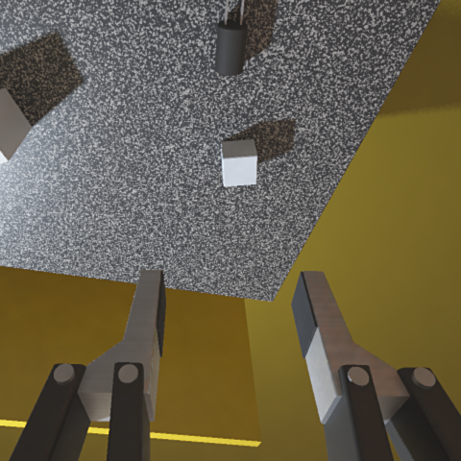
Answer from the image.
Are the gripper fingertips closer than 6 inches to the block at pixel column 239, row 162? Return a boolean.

False

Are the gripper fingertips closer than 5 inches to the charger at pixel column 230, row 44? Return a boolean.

False

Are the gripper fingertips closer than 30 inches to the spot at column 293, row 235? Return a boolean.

True

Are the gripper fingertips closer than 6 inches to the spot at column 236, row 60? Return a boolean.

False

